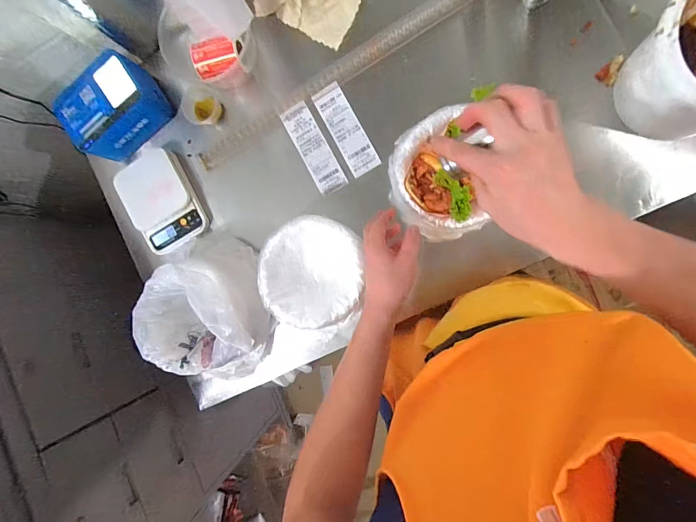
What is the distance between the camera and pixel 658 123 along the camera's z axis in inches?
19.42

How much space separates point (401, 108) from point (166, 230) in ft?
1.653

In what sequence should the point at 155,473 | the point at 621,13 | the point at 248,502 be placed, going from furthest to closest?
the point at 248,502
the point at 155,473
the point at 621,13

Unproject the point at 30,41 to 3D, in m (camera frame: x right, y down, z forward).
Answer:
(-0.538, -0.373, 0.592)

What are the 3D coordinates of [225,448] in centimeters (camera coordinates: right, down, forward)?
(-37.4, 57.5, 106.8)

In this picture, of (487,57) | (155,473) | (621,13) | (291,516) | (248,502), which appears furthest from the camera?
(248,502)

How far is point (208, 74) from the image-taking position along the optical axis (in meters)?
0.632

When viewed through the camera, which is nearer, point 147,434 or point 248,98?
point 248,98

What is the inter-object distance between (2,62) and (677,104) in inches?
40.78

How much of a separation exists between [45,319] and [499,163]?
958 millimetres

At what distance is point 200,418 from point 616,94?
3.860ft

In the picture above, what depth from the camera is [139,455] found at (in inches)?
31.27

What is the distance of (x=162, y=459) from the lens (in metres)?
0.831

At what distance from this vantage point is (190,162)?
0.707 meters

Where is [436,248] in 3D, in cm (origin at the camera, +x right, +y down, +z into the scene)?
(15.6, -2.3, 61.4)

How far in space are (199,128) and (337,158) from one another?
0.298 metres

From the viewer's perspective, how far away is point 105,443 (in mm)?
745

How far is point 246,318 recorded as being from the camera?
0.569m

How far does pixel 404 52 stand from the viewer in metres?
0.605

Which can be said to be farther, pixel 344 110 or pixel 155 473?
pixel 155 473

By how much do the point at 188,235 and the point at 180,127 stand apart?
0.214 m

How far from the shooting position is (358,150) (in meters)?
0.631

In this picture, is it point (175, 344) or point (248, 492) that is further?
point (248, 492)
